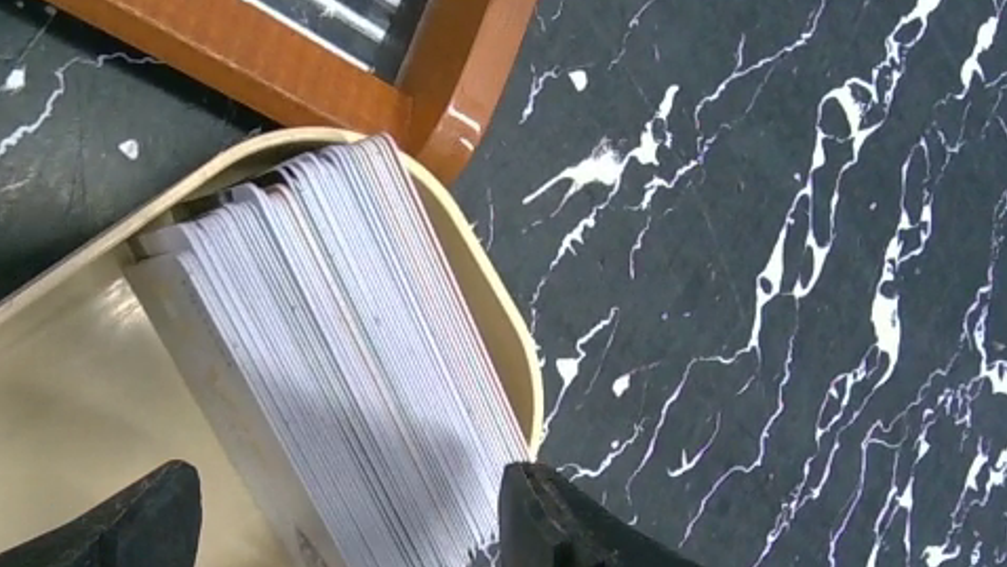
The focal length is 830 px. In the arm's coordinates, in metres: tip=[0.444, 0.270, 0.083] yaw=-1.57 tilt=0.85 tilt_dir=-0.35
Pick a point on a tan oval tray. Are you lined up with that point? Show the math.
Tan oval tray: at (51, 403)
Going straight down, the gripper lands at: (334, 466)
Error right in the picture ≈ -0.049 m
Error up in the picture ≈ 0.008 m
Picture right, in the arm's axes = (cos(yaw), sin(yaw)) = (cos(-1.57), sin(-1.57)) = (0.001, -1.000)
Picture up, in the arm's axes = (-sin(yaw), cos(yaw)) = (1.000, 0.001)
Move = error right × picture right + error up × picture up = -0.049 × (0.001, -1.000) + 0.008 × (1.000, 0.001) = (0.008, 0.049) m
New position = tip + move = (0.444, 0.270) + (0.008, 0.049) = (0.452, 0.319) m
Length of the move = √(0.008² + 0.049²) = 0.050 m
Lined up (within 0.02 m)? 0.050 ≥ 0.02, so no
